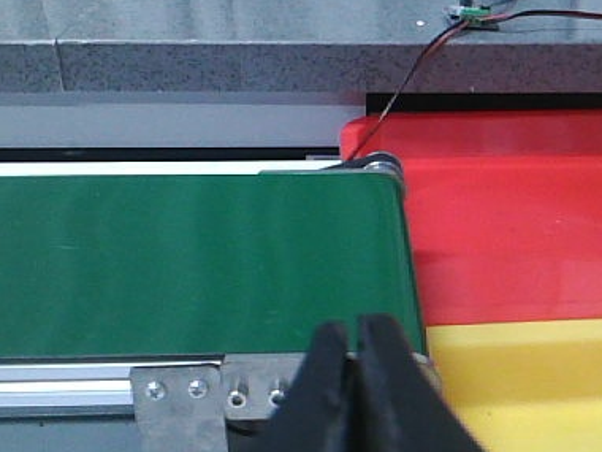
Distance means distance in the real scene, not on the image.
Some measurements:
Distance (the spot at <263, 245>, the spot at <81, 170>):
28 cm
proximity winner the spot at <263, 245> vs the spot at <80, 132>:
the spot at <263, 245>
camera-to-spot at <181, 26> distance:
59 cm
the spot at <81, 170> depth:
60 cm
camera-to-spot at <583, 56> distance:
54 cm
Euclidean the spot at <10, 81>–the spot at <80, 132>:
6 cm
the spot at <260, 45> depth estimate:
55 cm
